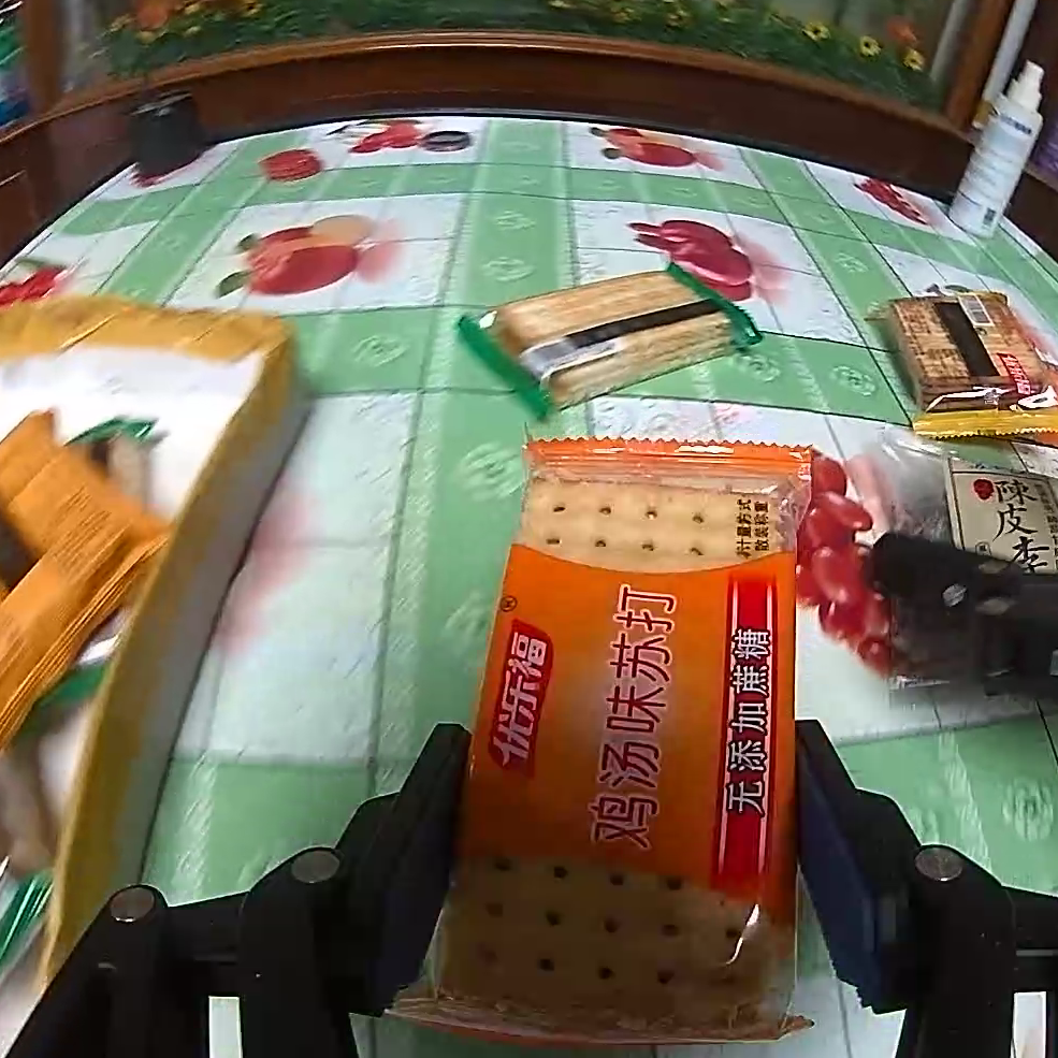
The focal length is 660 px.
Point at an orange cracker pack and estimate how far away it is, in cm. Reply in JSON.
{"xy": [624, 841], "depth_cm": 9.5}
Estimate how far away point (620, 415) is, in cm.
23.0
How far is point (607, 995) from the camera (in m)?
0.082
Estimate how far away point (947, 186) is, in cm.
110.9
